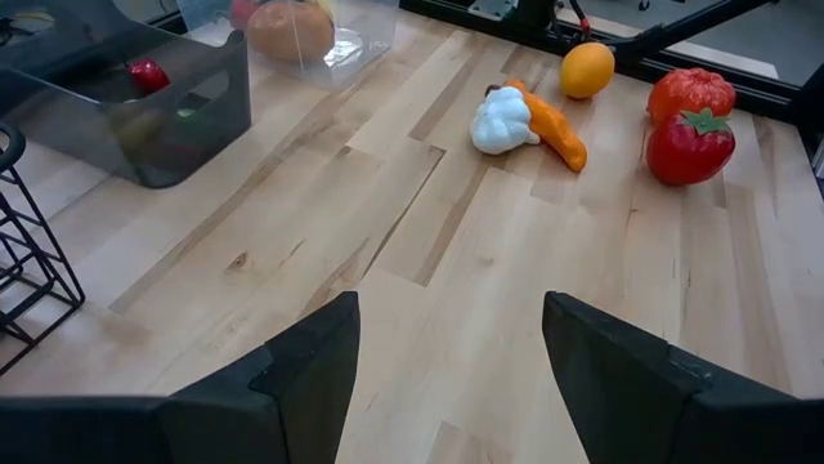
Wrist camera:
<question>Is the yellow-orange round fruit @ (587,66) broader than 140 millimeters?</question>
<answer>no</answer>
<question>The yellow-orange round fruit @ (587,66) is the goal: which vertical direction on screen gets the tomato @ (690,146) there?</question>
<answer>up</answer>
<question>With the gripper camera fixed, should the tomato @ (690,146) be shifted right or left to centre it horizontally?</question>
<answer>left</answer>
